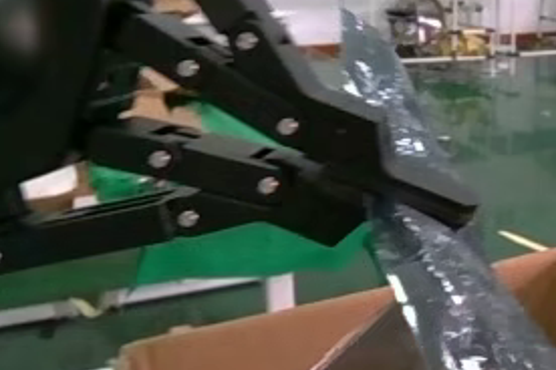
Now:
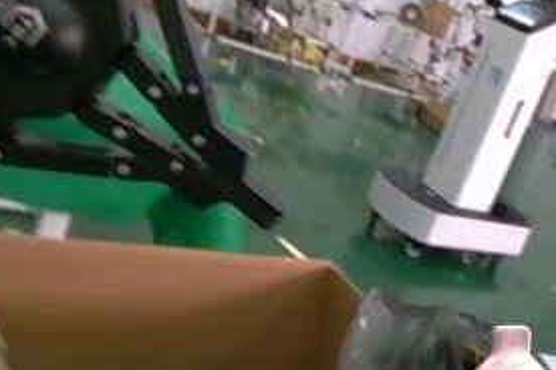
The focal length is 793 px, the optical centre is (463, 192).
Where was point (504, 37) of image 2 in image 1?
out of view
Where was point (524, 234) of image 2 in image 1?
out of view
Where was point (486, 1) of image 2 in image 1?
out of view
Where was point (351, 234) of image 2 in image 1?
out of view
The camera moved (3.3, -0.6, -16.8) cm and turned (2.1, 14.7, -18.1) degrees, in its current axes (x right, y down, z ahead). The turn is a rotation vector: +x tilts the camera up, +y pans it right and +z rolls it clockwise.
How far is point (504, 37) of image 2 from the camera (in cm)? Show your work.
Match in image 1: out of view, so can't triangulate
Depth ≈ 337.2 cm
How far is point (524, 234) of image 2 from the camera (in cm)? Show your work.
Match in image 1: out of view, so can't triangulate
Depth ≈ 364.6 cm
